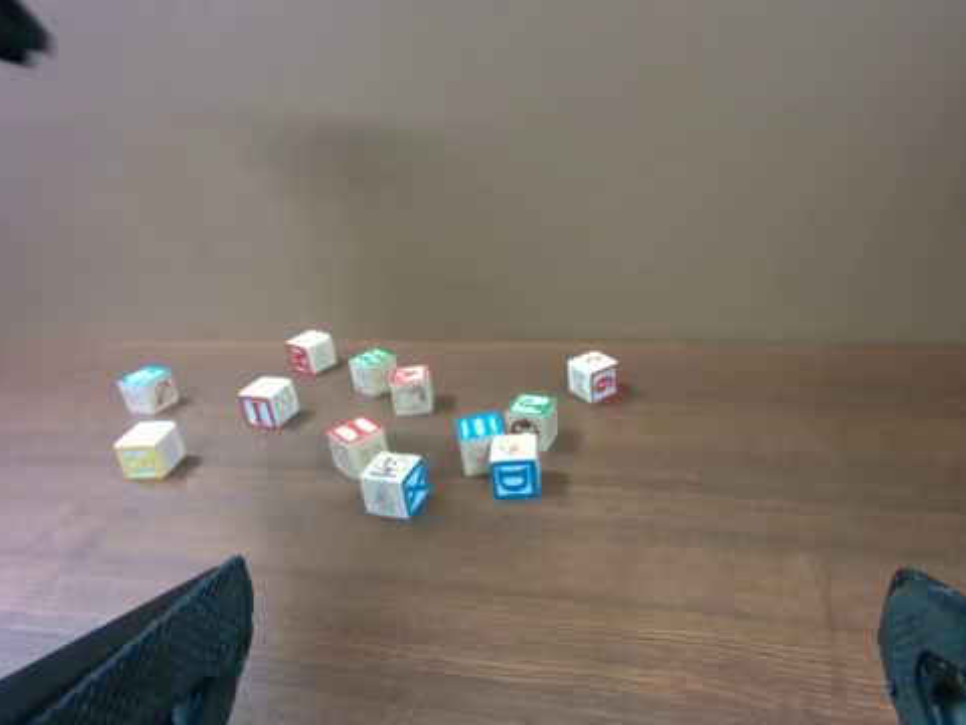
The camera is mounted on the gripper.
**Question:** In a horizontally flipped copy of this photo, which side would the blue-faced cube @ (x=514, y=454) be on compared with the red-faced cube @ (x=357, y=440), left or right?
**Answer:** left

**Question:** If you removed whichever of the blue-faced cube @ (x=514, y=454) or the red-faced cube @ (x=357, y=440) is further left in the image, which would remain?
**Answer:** the blue-faced cube

